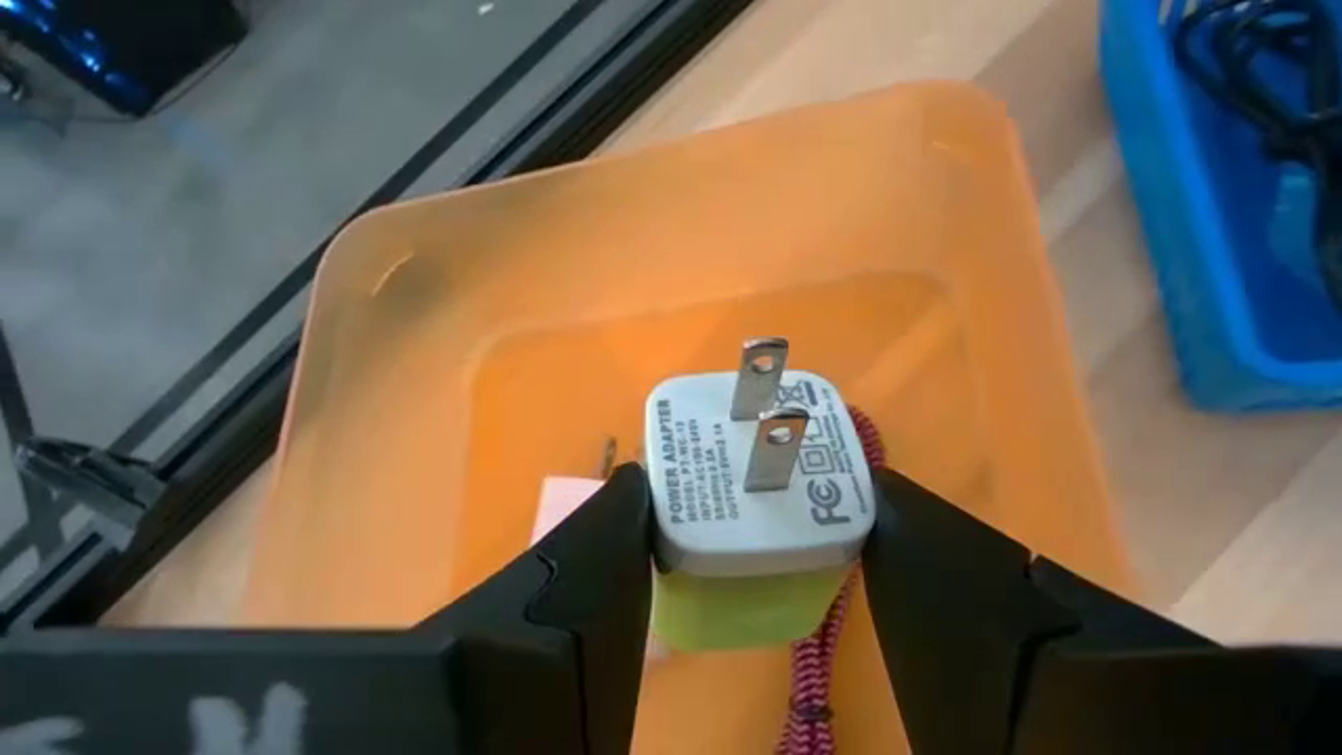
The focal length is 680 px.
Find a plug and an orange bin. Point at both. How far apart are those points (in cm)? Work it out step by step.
Plug: pixel (751, 447), depth ≈ 9.0 cm
Orange bin: pixel (827, 227), depth ≈ 19.6 cm
Gap in the image plane ≈ 6.3 cm
Depth gap = 19.6 − 9.0 = 10.6 cm
Total distance = √(gap in the image plane² + depth gap²) = √(6.3² + 10.6²) = 12.3 cm
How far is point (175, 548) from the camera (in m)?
0.255
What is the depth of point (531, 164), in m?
0.254
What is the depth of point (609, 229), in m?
0.197
